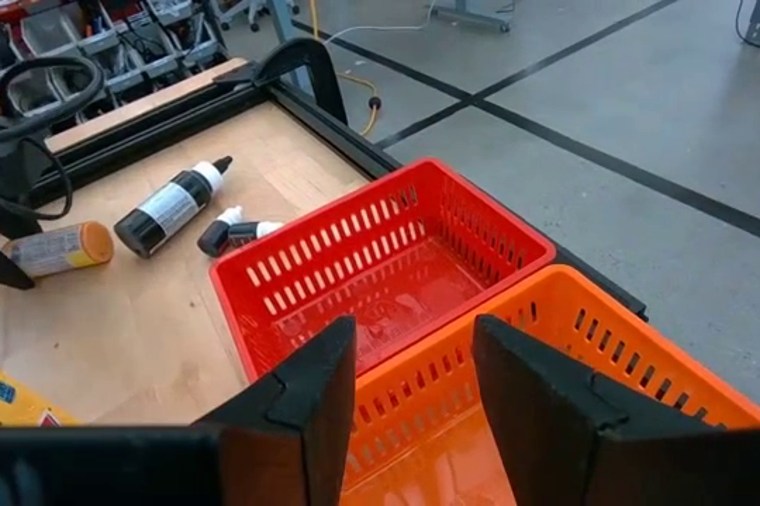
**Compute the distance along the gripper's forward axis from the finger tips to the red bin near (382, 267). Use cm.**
18.4 cm.

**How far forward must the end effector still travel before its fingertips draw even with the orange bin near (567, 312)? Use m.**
0.087 m.

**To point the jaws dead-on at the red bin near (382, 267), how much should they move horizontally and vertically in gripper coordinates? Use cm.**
Left 0.2 cm, down 5.8 cm.

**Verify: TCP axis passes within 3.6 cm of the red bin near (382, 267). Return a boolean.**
False

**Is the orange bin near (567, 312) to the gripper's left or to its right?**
Right.

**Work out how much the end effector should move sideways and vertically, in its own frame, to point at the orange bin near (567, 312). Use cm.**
Right 7.9 cm, down 4.0 cm.

